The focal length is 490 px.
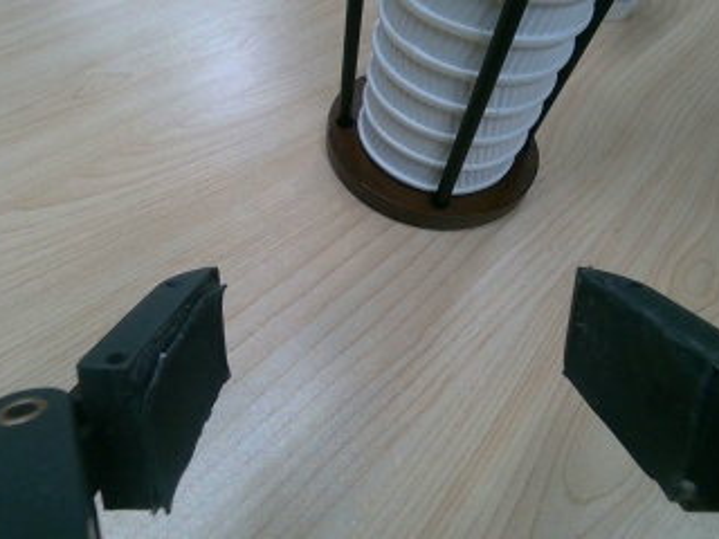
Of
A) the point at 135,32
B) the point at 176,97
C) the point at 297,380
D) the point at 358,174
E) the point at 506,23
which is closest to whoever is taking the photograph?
the point at 506,23

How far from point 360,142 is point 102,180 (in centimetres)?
11.9

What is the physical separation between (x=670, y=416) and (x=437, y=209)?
152 mm

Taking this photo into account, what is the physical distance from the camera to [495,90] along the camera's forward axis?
0.176 meters

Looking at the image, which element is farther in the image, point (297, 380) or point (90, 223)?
point (90, 223)

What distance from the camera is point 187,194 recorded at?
21.4 cm

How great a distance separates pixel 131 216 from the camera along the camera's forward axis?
20.4 centimetres

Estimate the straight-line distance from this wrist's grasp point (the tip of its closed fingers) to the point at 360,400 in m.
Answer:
0.075

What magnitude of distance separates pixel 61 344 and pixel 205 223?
0.238 feet

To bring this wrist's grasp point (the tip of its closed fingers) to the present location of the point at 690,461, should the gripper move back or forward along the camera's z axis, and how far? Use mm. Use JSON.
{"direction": "back", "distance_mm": 43}

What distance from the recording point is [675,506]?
0.171 m

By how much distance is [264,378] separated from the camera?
0.175m

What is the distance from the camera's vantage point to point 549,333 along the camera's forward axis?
0.665 ft

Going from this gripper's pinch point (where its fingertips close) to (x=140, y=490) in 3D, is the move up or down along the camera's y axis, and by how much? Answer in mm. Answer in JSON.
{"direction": "down", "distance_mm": 25}

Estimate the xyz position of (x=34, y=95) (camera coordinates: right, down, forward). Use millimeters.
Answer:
(-161, -87, 234)

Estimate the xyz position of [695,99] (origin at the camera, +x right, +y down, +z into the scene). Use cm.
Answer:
(21.3, -10.8, 31.4)

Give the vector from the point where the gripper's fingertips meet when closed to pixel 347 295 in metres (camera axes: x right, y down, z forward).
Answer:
(-0.012, 0.004, 0.086)

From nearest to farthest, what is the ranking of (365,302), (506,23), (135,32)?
(506,23)
(365,302)
(135,32)

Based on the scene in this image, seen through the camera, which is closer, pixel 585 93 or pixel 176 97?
pixel 176 97

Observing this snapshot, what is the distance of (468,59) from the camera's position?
167mm

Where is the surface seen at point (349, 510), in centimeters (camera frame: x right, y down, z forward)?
(-0.3, 7.7, 15.5)

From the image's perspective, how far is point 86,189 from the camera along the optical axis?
20.7 cm

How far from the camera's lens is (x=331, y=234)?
214 millimetres

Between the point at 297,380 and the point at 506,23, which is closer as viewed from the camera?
the point at 506,23

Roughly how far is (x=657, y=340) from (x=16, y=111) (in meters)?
0.273

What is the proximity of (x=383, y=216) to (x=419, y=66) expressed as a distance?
6.9cm

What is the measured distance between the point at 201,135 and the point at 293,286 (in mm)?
96
